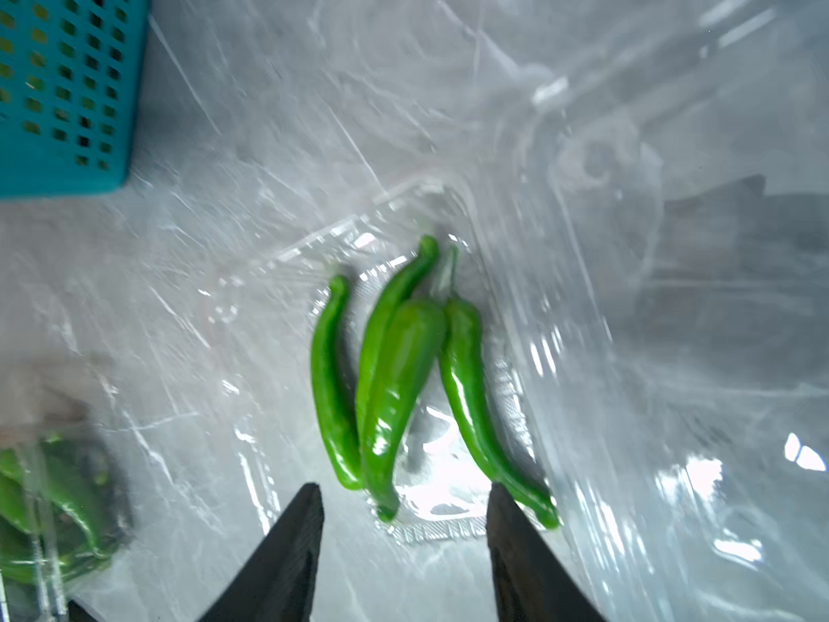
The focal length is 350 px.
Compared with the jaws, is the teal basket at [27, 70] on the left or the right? Hmm, left.
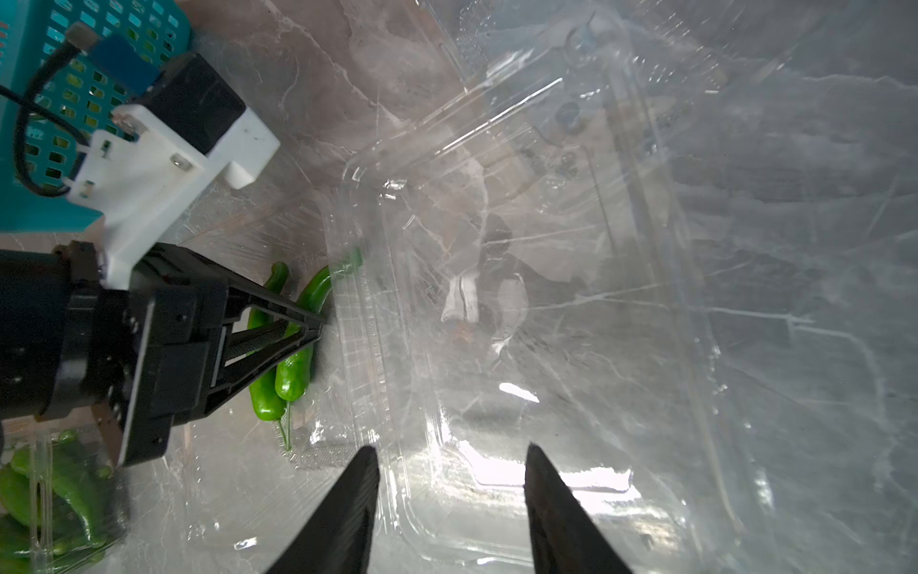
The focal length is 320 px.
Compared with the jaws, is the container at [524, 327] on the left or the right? Hmm, right.
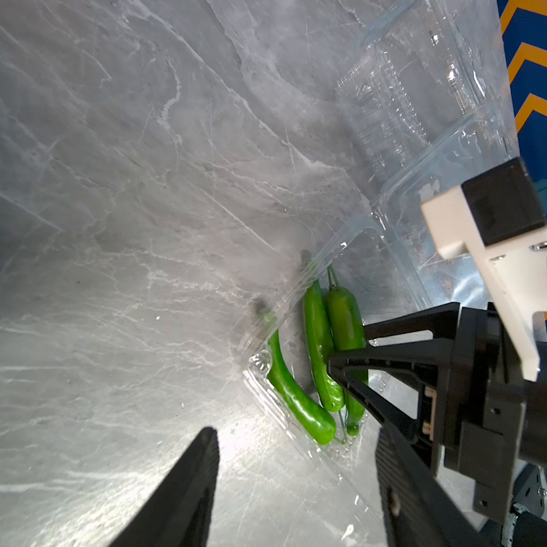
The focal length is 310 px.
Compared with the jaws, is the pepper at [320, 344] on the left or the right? Hmm, right.
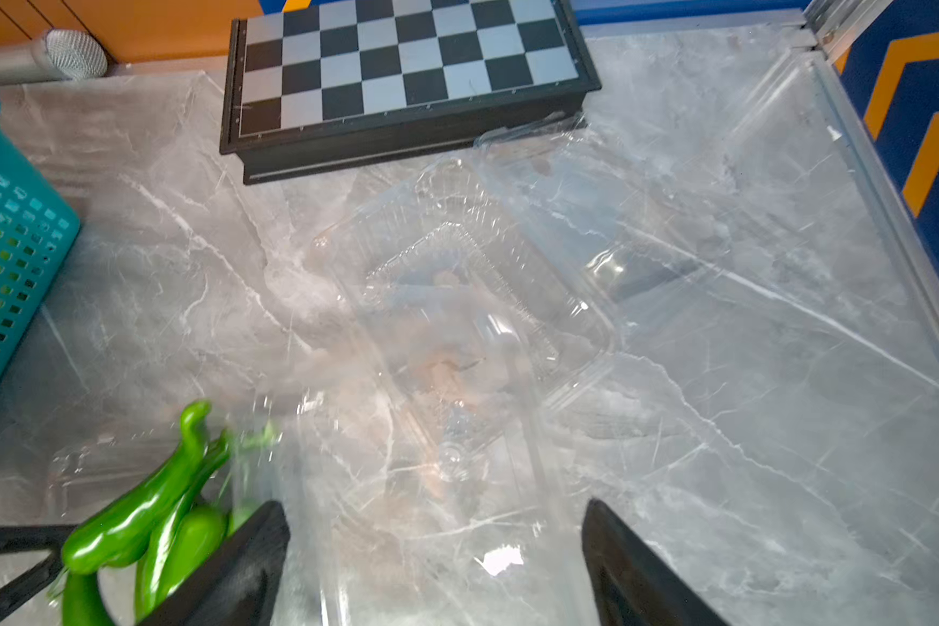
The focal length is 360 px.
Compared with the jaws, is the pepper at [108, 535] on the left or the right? Hmm, left.
